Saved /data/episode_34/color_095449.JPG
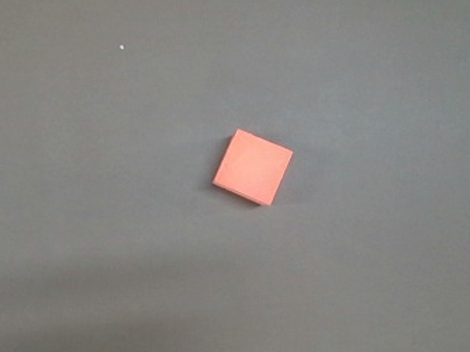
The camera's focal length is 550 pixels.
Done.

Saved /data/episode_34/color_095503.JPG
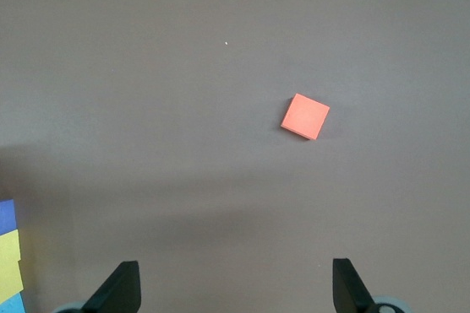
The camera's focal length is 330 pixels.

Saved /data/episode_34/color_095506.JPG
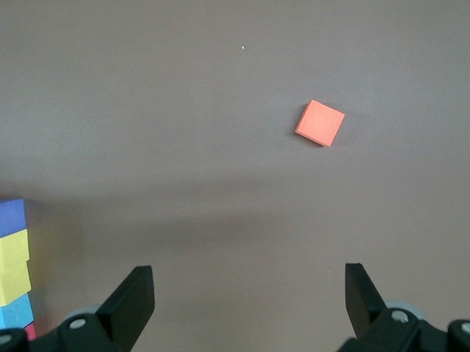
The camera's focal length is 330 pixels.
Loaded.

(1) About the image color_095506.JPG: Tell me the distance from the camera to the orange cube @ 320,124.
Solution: About 55.2 centimetres
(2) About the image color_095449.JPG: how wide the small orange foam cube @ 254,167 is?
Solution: About 6.6 centimetres
